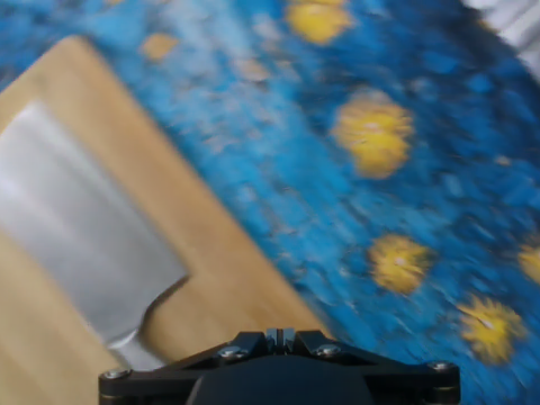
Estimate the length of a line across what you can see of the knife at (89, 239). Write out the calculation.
Physical size ≈ 8.3 cm
Endpoints: (52, 276), (130, 200)
Size in the image = √((130 − 52)² + (276 − 200)²) = 109 px
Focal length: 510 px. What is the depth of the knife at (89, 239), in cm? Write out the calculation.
Depth = focal length × physical size ÷ size in the image = 510 × 8.3 ÷ 109 = 38.8 cm
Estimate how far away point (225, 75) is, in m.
0.395
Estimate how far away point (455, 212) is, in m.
0.409
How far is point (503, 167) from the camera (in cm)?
40.6
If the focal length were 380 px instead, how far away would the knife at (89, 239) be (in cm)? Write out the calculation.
Depth = focal length × physical size ÷ size in the image = 380 × 8.3 ÷ 109 = 28.9 cm
